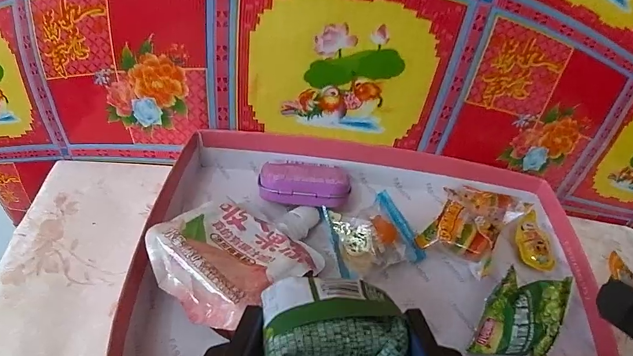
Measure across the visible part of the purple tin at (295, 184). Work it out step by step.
Actual span ≈ 5.6 cm
Opposite edges: (258, 182), (350, 189)
Apparent span = √((350 − 258)² + (189 − 182)²) = 92 px
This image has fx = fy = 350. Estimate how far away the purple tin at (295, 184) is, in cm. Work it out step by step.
Distance from the camera = focal length × actual span ÷ apparent span = 350 × 5.6 ÷ 92 = 21.3 cm
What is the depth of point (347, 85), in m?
0.211
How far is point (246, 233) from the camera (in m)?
0.180
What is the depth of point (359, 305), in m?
0.103
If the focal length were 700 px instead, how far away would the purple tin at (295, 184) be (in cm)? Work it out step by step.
Distance from the camera = focal length × actual span ÷ apparent span = 700 × 5.6 ÷ 92 = 42.6 cm
